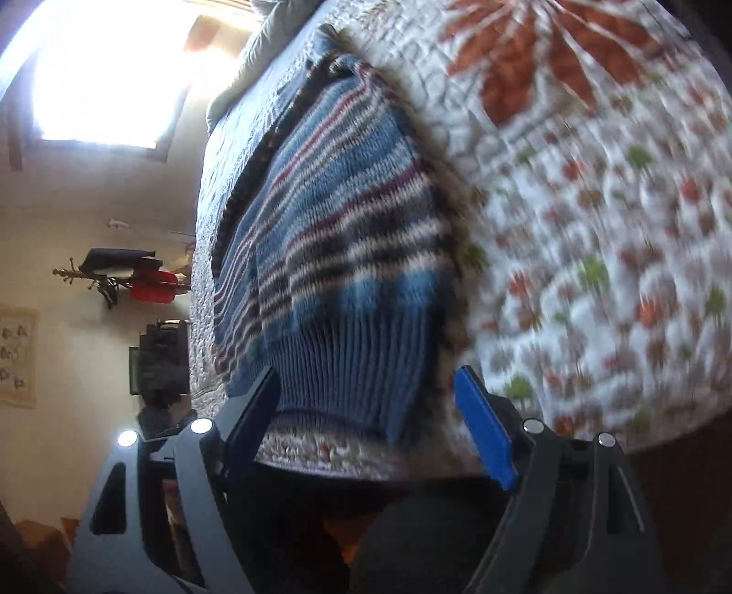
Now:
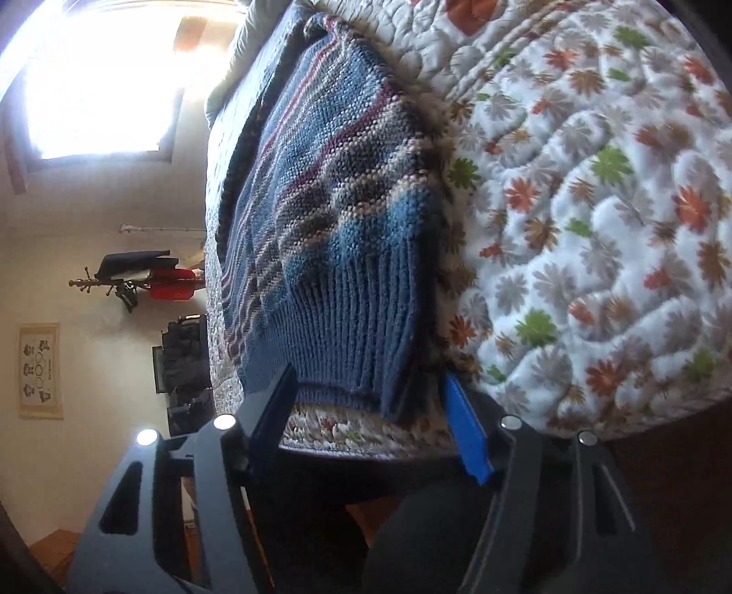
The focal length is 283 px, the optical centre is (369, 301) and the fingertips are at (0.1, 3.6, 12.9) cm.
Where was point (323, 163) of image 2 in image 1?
[344, 215]
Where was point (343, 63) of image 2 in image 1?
[372, 119]
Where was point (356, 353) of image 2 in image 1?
[364, 392]
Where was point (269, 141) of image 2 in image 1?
[283, 173]
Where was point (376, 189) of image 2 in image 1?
[395, 254]
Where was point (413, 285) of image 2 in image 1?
[423, 346]
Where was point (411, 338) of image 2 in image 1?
[416, 387]
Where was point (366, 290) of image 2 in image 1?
[378, 341]
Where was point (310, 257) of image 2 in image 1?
[324, 301]
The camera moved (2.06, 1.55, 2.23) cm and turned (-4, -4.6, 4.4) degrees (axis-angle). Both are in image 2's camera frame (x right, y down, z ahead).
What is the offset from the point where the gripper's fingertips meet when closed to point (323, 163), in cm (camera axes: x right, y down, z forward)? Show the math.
In image 1: (344, 215)
Lens distortion: too large to triangulate
Depth: about 15.4 cm
Right of the camera: about -2.8 cm
Down from the camera: about -8.3 cm
From the fingertips = (right, down, depth) - fingertips = (-2.8, -8.3, 15.4) - (0.1, 3.6, 12.9) = (-2.9, -11.9, 2.5) cm
Between the fingers? no
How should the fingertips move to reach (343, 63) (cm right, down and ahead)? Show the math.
In image 1: (372, 119)
Lens distortion: too large to triangulate
Depth: about 12.9 cm
Right of the camera: about -1.6 cm
Down from the camera: about -14.9 cm
From the fingertips = (right, down, depth) - fingertips = (-1.6, -14.9, 12.9) - (0.1, 3.6, 12.9) = (-1.7, -18.5, 0.0) cm
Between the fingers? no
